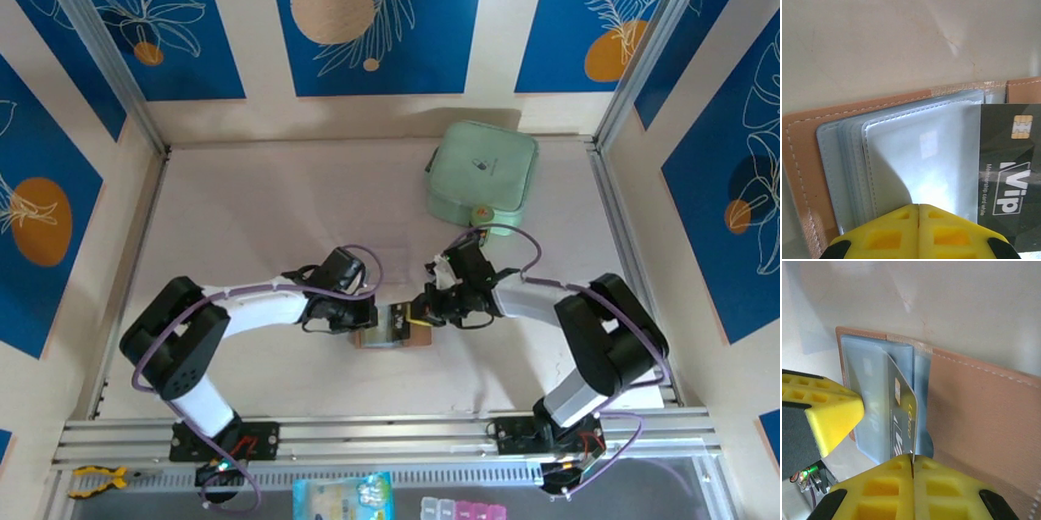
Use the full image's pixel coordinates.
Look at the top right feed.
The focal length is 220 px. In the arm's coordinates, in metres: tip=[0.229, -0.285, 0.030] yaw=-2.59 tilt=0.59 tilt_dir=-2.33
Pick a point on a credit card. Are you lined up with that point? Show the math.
Credit card: at (1021, 173)
Spot straight below the gripper: (903, 200)
Offset right in the image: about 0.054 m
Offset up in the image: about 0.008 m
Image right, in the arm's axes = (cos(yaw), sin(yaw)) = (cos(-2.59), sin(-2.59)) = (-0.852, -0.524)
Image up, in the arm's axes = (-sin(yaw), cos(yaw)) = (0.524, -0.852)
Move = offset right * image right + offset up * image up = 0.054 * (-0.852, -0.524) + 0.008 * (0.524, -0.852) = (-0.042, -0.035) m
Goal = tip + move = (0.229, -0.285) + (-0.042, -0.035) = (0.187, -0.320) m
Length of the move = sqrt((-0.042)^2 + (-0.035)^2) = 0.055 m
Lined up (within 0.02 m)? 0.055 >= 0.02, so no
